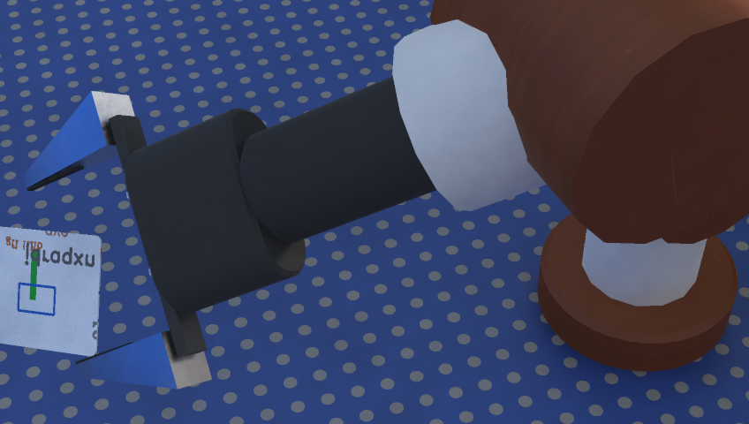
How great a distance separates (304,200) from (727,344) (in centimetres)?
38.6

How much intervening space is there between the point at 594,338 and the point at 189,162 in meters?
0.328

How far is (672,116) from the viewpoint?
0.379m

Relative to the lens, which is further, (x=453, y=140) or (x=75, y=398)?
(x=75, y=398)

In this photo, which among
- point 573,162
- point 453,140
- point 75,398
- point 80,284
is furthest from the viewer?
point 75,398

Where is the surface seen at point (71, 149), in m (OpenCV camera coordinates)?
(-0.133, -0.027, 0.512)

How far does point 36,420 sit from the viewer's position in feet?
2.304

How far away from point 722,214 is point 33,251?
0.366m

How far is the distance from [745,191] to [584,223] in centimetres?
27.8

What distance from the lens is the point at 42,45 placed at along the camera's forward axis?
38.22 inches

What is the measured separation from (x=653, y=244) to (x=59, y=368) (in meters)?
0.370

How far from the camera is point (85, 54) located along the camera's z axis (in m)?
0.961

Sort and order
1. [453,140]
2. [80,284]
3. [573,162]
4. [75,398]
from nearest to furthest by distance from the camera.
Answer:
[573,162]
[453,140]
[80,284]
[75,398]

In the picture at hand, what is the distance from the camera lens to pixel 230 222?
1.536 ft

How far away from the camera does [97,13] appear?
3.287 ft

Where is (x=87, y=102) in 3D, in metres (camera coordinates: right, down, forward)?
(-0.124, -0.047, 0.504)

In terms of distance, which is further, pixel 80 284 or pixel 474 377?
pixel 474 377

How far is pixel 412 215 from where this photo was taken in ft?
2.693

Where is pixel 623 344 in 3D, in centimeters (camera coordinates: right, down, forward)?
(14.9, 8.0, 70.1)

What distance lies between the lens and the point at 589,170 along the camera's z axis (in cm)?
37.8

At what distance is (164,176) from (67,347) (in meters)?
0.102

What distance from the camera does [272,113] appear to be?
2.962 feet
